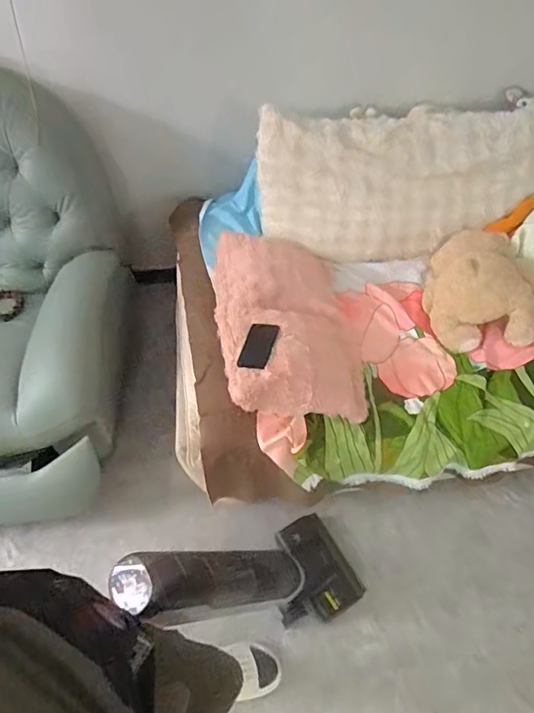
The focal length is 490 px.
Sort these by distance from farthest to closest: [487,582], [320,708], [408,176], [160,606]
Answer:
[408,176], [487,582], [320,708], [160,606]

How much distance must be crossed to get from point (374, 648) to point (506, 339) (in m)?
1.013

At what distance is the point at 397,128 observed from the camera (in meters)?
1.606

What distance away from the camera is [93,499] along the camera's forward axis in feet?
5.749

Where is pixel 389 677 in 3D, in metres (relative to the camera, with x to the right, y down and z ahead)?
(0.341, 0.892, 1.342)

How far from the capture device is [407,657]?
136.4 cm

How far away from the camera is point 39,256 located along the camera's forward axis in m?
1.661

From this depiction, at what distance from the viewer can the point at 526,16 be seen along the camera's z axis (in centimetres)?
159.9

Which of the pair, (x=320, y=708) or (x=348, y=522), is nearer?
(x=320, y=708)

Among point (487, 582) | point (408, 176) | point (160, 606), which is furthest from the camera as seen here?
point (408, 176)

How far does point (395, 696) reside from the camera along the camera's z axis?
4.309 ft

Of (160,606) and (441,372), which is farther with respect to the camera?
(441,372)

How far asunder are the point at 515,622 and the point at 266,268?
1.291m

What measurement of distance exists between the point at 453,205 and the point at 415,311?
398 millimetres

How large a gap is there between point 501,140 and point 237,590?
165.9cm

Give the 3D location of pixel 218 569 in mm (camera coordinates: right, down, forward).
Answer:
(-110, 490, 1119)

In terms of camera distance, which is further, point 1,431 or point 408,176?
point 408,176

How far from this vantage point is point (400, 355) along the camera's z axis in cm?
154.9

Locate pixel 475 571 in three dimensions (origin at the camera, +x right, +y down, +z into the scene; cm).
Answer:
(64.1, 66.1, 147.5)

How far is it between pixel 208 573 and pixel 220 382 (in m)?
0.529

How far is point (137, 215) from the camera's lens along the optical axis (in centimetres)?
182.2

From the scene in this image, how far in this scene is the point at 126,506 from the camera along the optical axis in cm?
175.9

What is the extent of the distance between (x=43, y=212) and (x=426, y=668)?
70.80 inches
